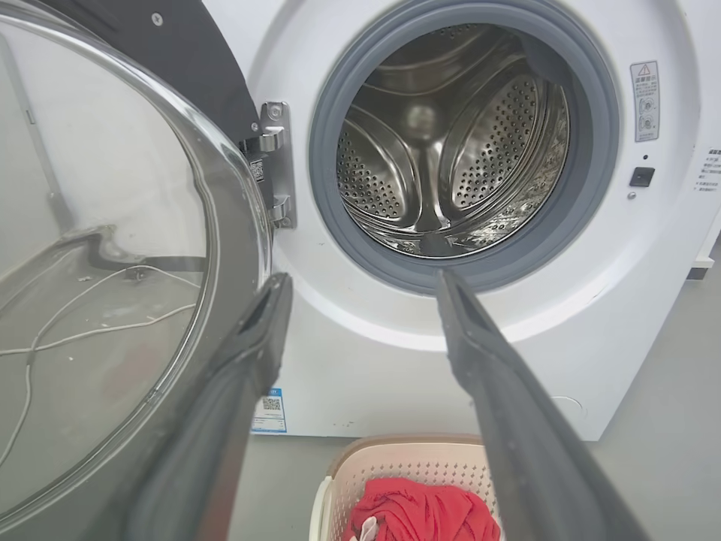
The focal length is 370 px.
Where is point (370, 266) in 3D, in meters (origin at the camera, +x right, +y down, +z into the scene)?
(0.013, -0.005, 0.473)

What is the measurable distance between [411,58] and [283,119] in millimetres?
393

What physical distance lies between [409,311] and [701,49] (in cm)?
41.7

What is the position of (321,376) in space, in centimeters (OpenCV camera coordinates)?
(-5.9, 15.8, 55.3)

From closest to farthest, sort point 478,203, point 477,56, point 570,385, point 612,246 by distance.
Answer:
point 612,246 < point 570,385 < point 477,56 < point 478,203

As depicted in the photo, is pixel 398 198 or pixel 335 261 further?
pixel 398 198

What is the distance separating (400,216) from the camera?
2.765ft

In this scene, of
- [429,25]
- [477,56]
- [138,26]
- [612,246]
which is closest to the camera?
[138,26]

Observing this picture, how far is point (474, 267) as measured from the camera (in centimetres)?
48.8

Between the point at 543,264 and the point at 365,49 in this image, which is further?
the point at 543,264

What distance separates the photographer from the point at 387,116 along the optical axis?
29.03 inches

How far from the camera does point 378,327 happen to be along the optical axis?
0.518 m

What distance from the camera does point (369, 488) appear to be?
498 millimetres

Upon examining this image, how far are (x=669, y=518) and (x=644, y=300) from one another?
14.51 inches

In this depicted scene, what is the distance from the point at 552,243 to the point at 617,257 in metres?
0.087

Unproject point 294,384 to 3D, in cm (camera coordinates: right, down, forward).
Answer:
(-10.1, 17.2, 56.4)

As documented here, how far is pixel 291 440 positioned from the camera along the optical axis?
2.147 feet

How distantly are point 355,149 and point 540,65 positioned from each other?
1.470 ft

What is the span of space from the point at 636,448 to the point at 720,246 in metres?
1.165

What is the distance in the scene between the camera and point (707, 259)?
1064 millimetres

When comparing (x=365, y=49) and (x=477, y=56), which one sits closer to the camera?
(x=365, y=49)

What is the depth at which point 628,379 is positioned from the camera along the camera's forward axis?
21.11 inches

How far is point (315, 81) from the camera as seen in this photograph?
369 millimetres
